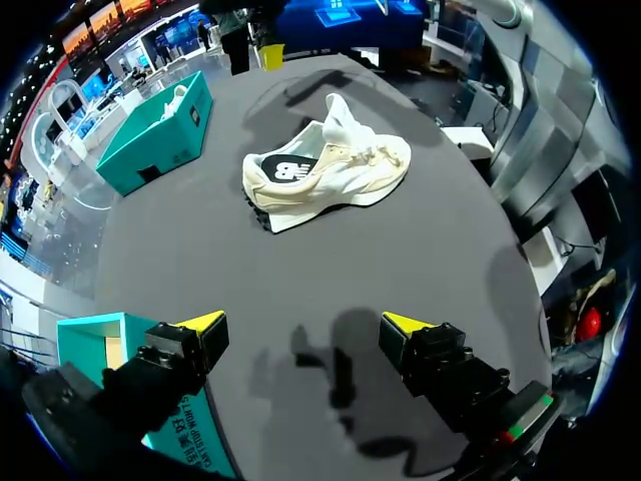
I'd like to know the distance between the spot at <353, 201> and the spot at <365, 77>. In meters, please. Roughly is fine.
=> Somewhere around 0.58 m.
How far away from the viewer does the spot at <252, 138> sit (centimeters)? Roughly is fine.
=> Around 45 cm.
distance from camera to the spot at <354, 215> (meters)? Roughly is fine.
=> The camera is 0.33 m from the spot at <354, 215>.
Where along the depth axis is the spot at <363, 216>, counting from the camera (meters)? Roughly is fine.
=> Close to 0.33 m.
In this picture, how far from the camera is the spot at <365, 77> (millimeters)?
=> Close to 576 mm.
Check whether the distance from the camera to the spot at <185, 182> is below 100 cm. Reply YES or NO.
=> YES
